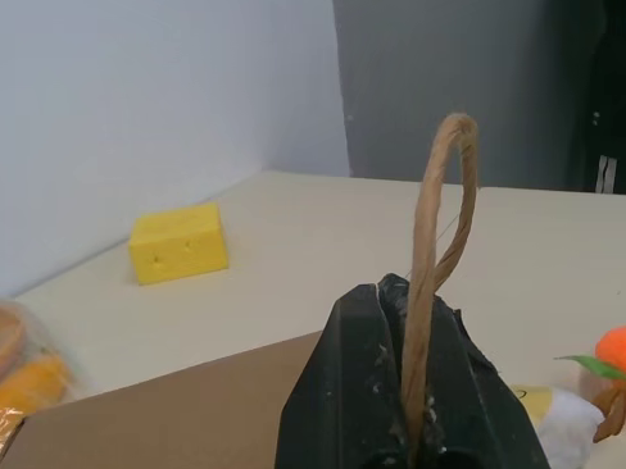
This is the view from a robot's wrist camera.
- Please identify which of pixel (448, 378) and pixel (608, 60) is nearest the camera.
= pixel (448, 378)
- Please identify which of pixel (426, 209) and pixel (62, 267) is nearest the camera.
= pixel (426, 209)
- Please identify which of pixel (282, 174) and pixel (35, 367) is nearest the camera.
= pixel (35, 367)
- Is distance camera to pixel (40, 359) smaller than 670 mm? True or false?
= True.
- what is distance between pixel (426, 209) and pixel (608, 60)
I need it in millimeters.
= 1000
